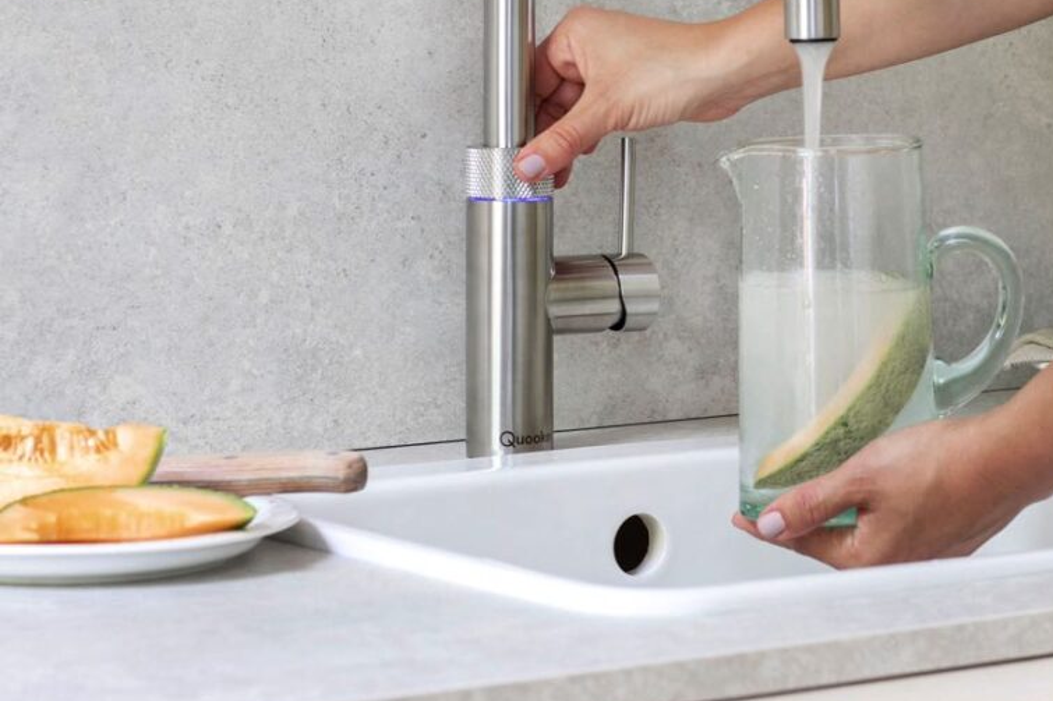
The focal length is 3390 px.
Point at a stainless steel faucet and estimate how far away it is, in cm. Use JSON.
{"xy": [494, 191], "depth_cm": 188.6}
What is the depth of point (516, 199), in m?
1.887
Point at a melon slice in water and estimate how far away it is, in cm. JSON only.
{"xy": [858, 402], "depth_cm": 177.1}
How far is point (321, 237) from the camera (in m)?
1.942
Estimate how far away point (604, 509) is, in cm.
188.2
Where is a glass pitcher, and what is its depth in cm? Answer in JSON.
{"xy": [843, 307], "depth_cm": 176.9}
